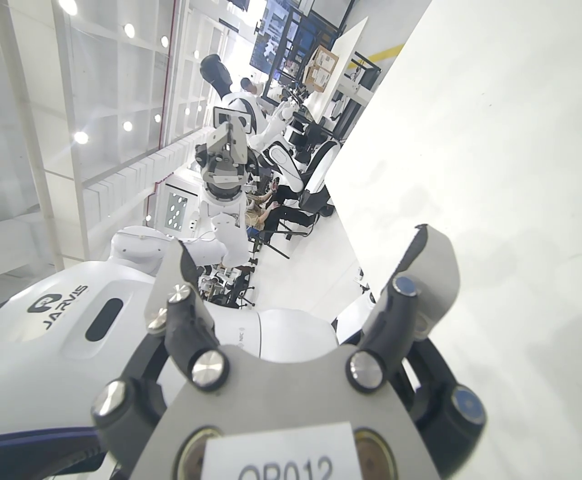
[request] depth from camera for pixel <75, 36>
A. 2.55 metres
B. 1.36 metres
C. 4.78 metres
[reply] A
[request] Give the depth of pixel <126, 212> relative to the camera.
A. 4.17 metres
B. 0.50 metres
C. 2.06 metres
D. 1.02 metres
[reply] A
[request] Kindly provide the distance between pixel <126, 212> and pixel <75, 36>.
A. 6.11 metres
B. 2.81 metres
[reply] B
[request] How much distance lies between pixel <467, 355> and pixel <428, 379>, point to point?
A. 0.07 metres
B. 0.17 metres
C. 0.11 metres
[reply] B
[request] I need the actual distance from pixel <145, 38> to pixel <178, 20>, not the on-screen one.
A. 1.17 metres
B. 0.53 metres
C. 1.74 metres
D. 0.79 metres
[reply] D
